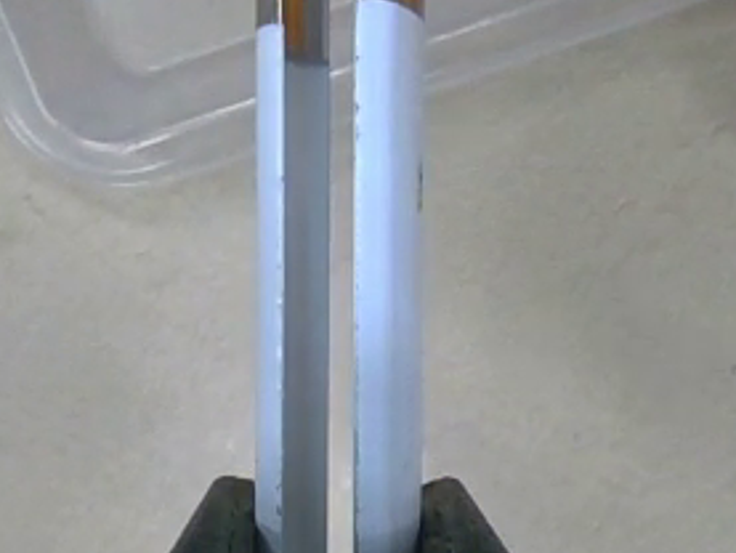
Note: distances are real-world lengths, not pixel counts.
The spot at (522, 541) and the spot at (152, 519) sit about 3.2 in from each other.
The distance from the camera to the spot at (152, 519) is 9.9 in.
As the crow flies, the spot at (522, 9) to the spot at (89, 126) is 3.5 in.
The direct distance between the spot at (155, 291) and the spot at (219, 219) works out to 0.8 in.
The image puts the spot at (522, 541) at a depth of 9.9 in.
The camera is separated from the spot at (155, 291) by 9.4 in.
